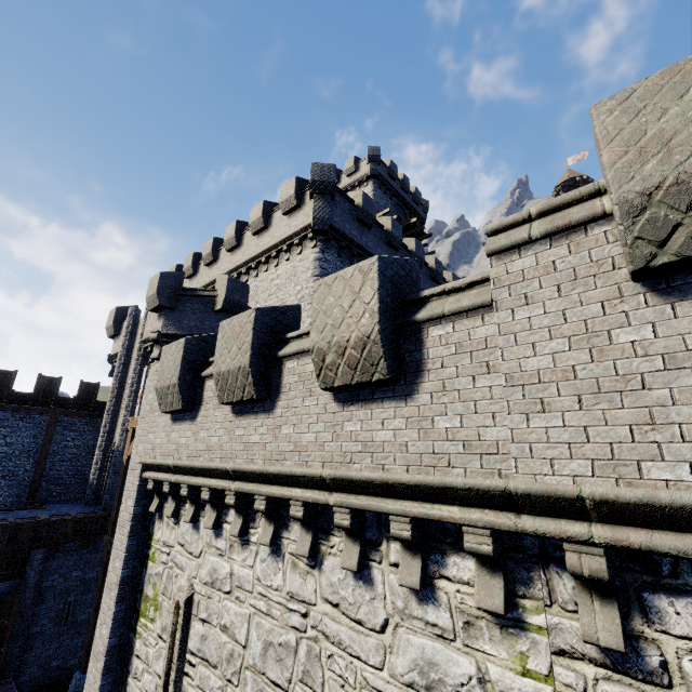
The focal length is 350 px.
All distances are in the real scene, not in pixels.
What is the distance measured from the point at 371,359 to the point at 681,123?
3.73 metres

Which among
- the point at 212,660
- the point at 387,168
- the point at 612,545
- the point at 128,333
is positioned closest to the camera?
the point at 612,545

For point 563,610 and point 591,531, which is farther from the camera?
point 563,610

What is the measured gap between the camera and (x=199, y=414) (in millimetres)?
8344

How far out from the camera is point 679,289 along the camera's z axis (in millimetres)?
3088

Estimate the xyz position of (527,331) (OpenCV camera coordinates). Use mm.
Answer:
(2015, -162, 3850)

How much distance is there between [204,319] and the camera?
58.5 feet

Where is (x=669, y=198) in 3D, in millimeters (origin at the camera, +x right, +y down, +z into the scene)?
(2731, -1245, 2918)

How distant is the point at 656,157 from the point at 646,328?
1484 mm

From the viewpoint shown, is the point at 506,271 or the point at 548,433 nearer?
the point at 548,433

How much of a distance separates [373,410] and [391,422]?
36 centimetres

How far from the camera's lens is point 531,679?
11.5 ft

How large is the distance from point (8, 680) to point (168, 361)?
1359 cm

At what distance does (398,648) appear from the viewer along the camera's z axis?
444 centimetres

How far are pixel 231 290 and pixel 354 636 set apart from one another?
16.0m

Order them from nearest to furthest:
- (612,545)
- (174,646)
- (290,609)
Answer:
(612,545)
(290,609)
(174,646)

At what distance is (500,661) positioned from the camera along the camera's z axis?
371 cm

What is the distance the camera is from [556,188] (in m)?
73.0

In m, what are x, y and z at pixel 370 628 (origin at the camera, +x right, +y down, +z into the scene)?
(0.33, 3.88, 4.75)

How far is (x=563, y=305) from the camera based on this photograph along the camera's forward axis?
3.67 meters

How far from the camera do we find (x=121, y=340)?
21.3 m

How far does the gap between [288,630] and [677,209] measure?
7.42m
